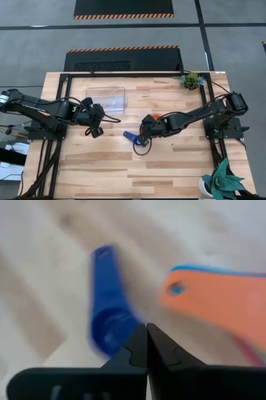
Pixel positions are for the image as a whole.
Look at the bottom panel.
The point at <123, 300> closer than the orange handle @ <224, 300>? No.
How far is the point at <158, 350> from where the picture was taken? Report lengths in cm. It's roughly 7.2 cm from the lens.
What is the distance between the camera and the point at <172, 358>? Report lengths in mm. Close to 66 mm.
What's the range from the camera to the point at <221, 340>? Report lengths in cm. It's 17.1 cm away.
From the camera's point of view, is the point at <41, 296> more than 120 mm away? Yes.
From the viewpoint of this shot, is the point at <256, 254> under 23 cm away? Yes.
